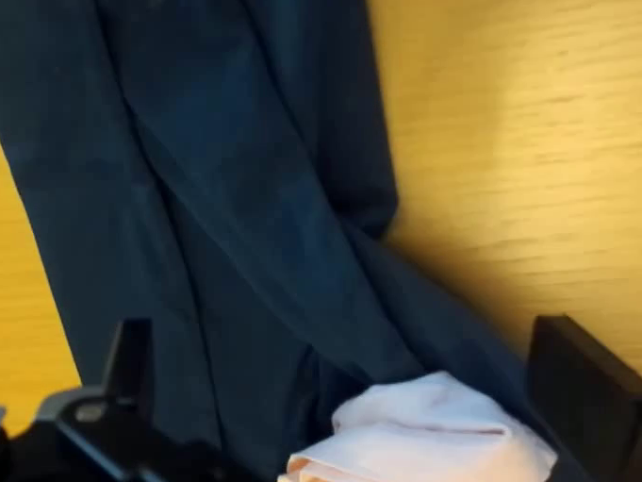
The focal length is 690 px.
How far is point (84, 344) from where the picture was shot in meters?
0.31

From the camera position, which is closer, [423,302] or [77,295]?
[423,302]

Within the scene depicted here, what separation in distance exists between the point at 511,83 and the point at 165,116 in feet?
0.43

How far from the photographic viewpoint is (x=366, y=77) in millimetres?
266

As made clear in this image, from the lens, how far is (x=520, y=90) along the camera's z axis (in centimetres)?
26.9

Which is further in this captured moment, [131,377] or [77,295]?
[77,295]

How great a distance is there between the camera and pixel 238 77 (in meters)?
0.27

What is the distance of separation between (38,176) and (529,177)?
0.20m

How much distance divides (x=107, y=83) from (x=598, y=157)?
18.9cm

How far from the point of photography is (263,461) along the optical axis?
1.055 feet

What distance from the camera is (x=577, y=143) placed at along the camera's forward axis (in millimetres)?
272

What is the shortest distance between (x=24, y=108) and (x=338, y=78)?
5.15 inches

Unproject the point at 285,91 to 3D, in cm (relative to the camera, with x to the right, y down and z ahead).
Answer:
(-1.4, -5.7, 26.6)

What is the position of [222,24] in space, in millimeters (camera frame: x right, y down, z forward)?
(-37, -82, 262)

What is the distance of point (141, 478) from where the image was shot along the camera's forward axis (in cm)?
9.0

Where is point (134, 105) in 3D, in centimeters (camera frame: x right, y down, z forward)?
(-7.6, -5.5, 27.6)

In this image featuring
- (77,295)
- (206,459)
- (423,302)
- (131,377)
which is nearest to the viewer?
(206,459)

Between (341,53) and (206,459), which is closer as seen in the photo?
(206,459)

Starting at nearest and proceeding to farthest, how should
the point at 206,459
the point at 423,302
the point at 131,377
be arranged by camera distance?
the point at 206,459
the point at 131,377
the point at 423,302

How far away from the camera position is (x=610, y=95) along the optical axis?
0.27 metres

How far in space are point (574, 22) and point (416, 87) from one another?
5.6 centimetres

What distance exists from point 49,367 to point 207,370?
0.09 metres

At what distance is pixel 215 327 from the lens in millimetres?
304
